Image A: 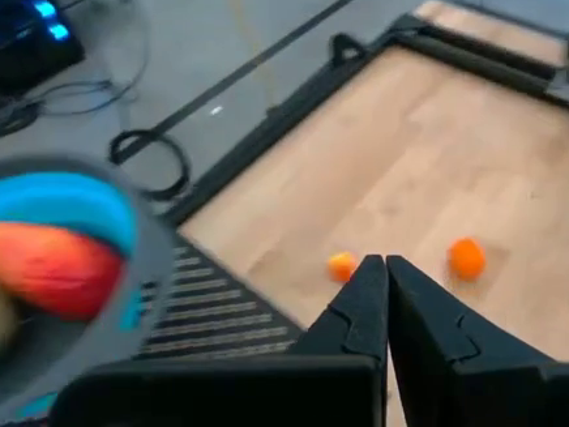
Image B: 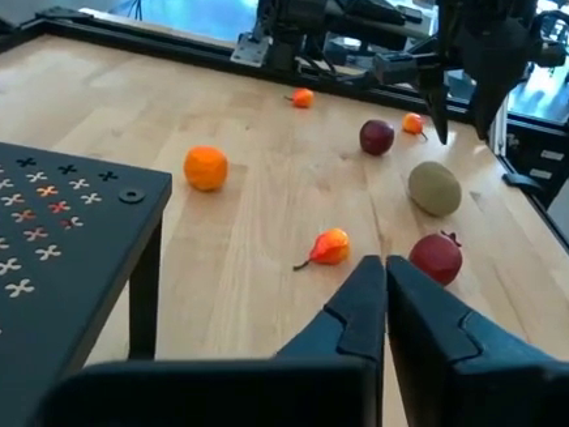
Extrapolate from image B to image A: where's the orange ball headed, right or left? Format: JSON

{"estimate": "right"}

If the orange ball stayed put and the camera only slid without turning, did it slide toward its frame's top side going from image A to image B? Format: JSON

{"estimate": "no"}

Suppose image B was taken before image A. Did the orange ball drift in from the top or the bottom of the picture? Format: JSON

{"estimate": "the top"}

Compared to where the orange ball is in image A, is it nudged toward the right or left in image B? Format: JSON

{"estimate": "left"}

